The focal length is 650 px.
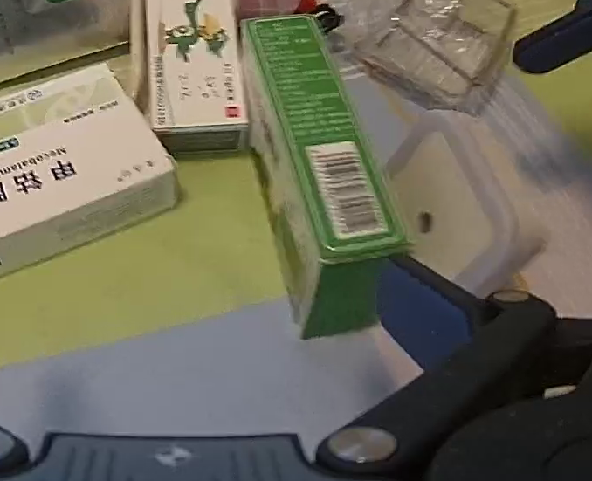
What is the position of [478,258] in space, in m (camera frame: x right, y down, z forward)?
(0.059, 0.008, 0.206)

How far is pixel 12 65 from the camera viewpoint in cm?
27.8

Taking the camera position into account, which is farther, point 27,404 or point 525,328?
point 27,404

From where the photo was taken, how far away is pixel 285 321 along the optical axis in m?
0.24

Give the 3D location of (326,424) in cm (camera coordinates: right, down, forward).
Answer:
(1.2, 6.4, 22.1)

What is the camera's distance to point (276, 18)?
0.25 metres

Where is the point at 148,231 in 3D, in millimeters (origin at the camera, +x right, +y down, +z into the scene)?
(-58, -3, 254)

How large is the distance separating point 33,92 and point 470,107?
20.6cm

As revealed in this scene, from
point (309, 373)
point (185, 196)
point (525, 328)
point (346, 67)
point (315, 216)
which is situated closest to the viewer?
point (525, 328)

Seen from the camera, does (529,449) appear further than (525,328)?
No

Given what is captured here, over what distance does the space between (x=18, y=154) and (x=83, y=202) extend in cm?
3.6

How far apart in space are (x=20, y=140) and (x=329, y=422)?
15.9 cm

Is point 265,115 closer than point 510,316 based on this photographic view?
No

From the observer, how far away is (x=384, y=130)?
296 mm

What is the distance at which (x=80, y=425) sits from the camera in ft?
0.68

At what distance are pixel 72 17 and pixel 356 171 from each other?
0.543ft

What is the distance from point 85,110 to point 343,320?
0.434 feet

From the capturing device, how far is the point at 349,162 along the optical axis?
21.2cm

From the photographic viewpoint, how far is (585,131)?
12.27 inches

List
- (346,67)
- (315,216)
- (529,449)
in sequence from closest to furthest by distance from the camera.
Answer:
(529,449) → (315,216) → (346,67)

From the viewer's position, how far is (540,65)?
0.22 metres

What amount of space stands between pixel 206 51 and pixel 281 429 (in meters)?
0.16

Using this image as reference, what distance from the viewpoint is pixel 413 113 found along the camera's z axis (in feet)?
1.00
